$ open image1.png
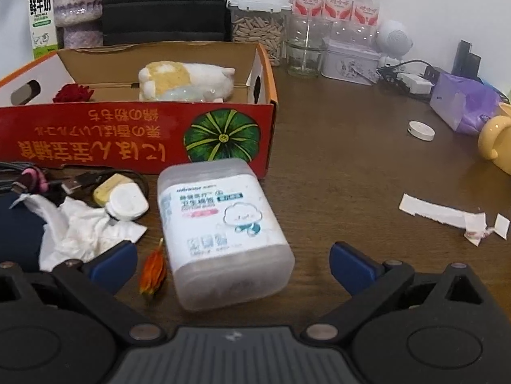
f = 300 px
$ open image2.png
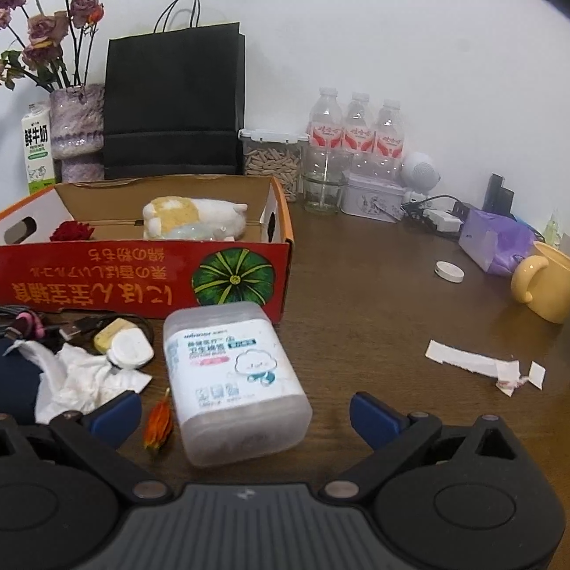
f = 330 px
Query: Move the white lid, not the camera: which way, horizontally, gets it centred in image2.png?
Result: left
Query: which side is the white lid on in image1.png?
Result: right
